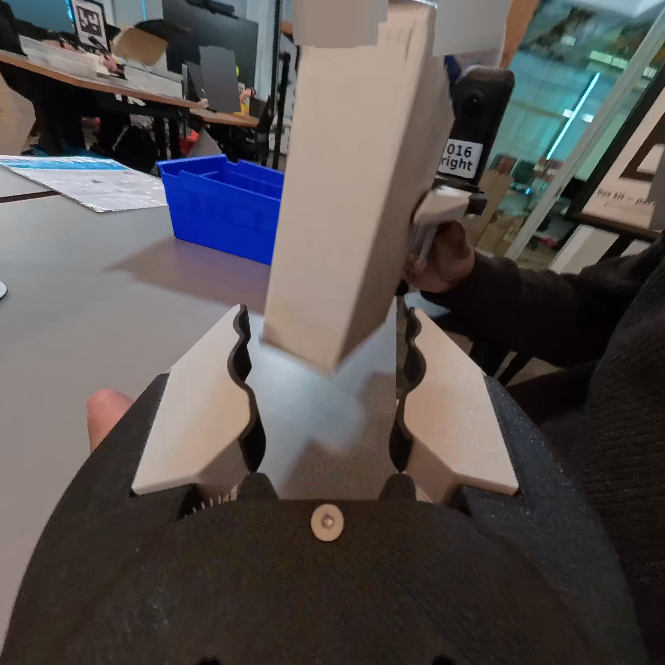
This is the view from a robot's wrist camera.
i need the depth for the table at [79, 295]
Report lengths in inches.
around 11.3 inches
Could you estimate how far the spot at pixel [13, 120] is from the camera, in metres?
around 1.747 metres
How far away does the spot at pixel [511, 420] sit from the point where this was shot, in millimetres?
around 74 millimetres
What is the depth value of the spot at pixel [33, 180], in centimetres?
around 46.7 centimetres
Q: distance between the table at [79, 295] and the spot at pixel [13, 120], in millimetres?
around 2611 millimetres
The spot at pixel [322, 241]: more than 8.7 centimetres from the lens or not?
yes
